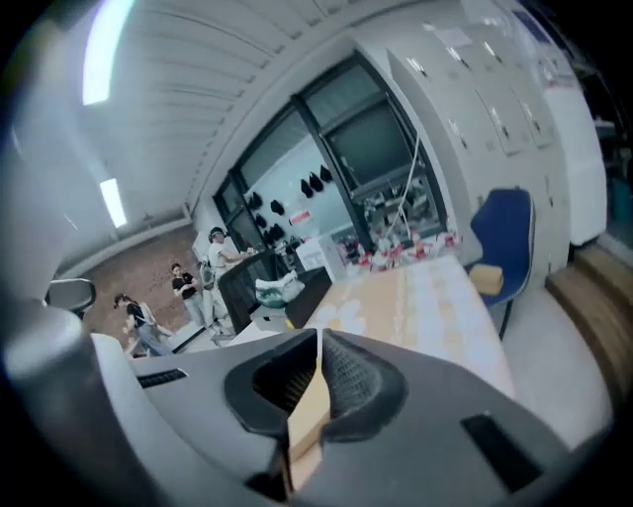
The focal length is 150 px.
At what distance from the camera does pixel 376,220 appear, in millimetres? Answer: 2030mm
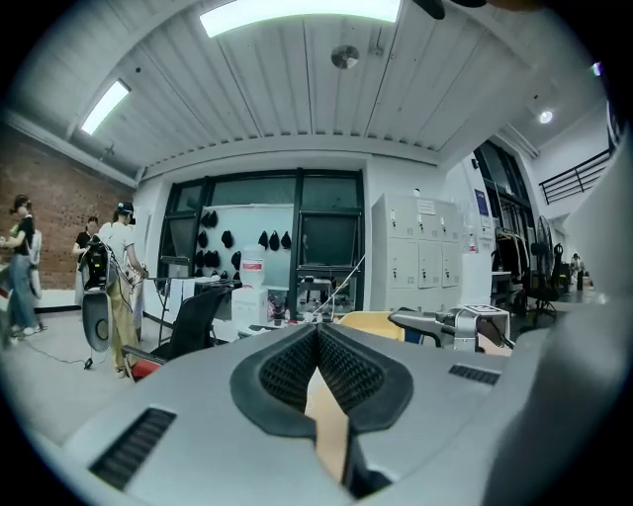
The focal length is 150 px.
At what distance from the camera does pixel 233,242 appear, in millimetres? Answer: 2543mm
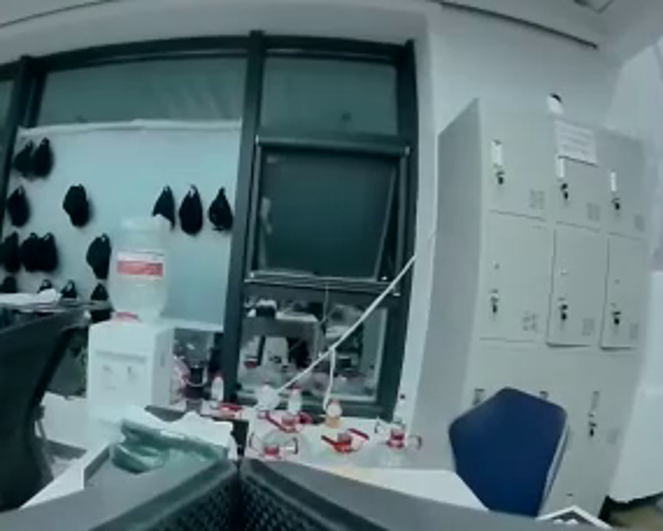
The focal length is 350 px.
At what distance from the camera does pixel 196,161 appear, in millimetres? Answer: 2347mm
